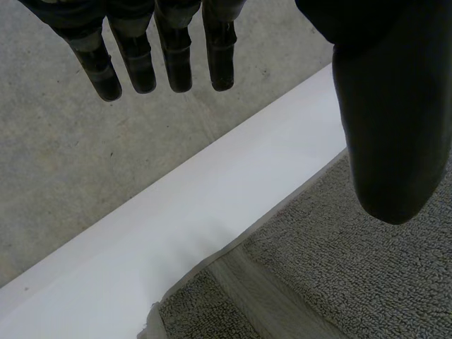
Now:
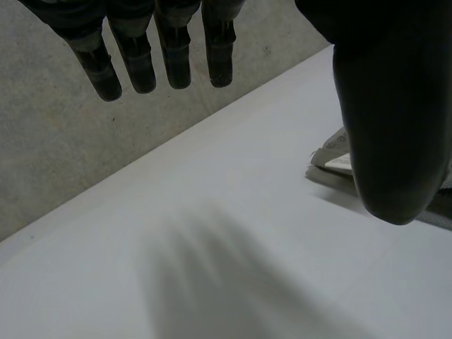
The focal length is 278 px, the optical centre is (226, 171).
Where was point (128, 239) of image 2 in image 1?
[131, 294]
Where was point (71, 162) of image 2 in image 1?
[68, 202]
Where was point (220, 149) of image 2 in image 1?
[226, 182]
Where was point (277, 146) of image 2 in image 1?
[290, 179]
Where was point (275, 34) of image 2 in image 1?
[272, 57]
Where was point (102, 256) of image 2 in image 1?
[102, 316]
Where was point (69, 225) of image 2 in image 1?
[67, 274]
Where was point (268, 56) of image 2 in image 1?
[267, 79]
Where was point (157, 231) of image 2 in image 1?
[163, 285]
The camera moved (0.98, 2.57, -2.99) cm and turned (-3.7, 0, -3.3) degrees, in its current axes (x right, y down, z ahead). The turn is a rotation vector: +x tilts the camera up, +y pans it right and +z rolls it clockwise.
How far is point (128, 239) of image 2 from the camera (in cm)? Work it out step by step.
In image 1: (131, 294)
Lens distortion: small
With the camera's turn undone = (131, 294) rotated by (3.7, 0, 3.3) degrees = (127, 268)
Disparity in y = 268 - 239 = 29 px
Pixels from centre = 268 - 171 = 97 px
Depth = (focal length · move down - pixels from centre · move ahead) / disparity = (278 · 2.57 - 97 · (-2.99)) / 29 = (714.46 - (-290.03)) / 29 = 1004.49 / 29 = 34.6 cm
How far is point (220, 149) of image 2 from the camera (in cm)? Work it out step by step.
In image 1: (226, 182)
Lens distortion: small
With the camera's turn undone = (226, 182) rotated by (3.7, 0, 3.3) degrees = (226, 164)
Disparity in y = 164 - 149 = 15 px
Pixels from centre = 164 - 171 = -7 px
Depth = (focal length · move down - pixels from centre · move ahead) / disparity = (278 · 2.57 - (-7) · (-2.99)) / 15 = (714.46 - 20.93) / 15 = 693.53 / 15 = 46.2 cm
